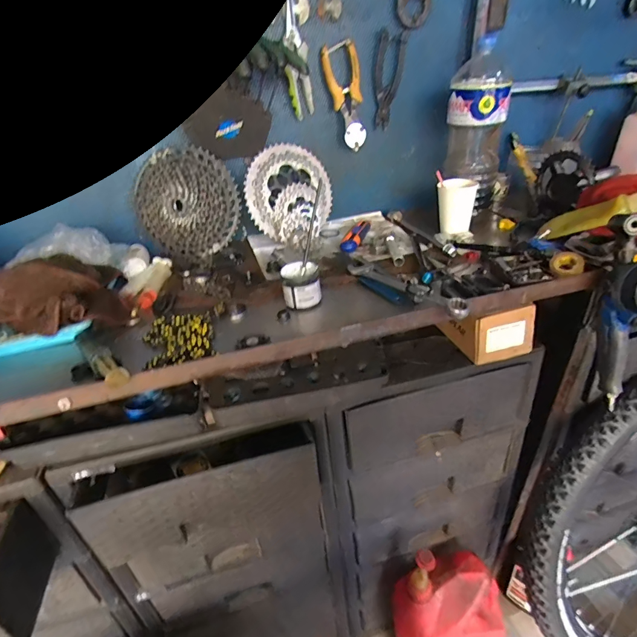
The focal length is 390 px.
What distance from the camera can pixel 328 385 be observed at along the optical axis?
1.759 feet

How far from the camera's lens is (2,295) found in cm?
50.1

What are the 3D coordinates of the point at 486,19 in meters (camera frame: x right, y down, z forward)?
(0.292, -0.521, 0.685)

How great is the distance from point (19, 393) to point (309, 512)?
485mm

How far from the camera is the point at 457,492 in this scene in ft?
2.534

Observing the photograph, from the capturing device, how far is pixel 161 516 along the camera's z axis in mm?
507

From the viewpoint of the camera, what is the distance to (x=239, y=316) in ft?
1.822

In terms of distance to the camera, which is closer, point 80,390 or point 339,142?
point 80,390

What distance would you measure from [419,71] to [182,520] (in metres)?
0.813

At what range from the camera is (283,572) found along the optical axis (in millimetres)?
736

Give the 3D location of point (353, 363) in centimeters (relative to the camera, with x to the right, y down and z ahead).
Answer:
(5.0, 6.4, 56.0)

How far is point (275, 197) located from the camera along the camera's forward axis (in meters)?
0.716

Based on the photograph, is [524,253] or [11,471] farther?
[524,253]

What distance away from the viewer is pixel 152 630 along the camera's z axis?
0.706m

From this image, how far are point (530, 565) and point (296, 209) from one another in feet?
2.522

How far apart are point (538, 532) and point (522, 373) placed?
0.293 meters

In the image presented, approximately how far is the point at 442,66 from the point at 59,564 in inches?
39.35

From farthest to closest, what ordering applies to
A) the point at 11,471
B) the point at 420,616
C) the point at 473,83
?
the point at 420,616 → the point at 473,83 → the point at 11,471

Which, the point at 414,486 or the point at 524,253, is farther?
the point at 414,486

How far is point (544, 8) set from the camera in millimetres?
712

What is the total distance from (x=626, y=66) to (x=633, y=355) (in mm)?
559

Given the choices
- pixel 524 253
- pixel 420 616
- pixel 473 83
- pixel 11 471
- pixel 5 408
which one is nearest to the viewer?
pixel 5 408

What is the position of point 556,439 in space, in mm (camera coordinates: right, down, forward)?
(457, 231, 753)
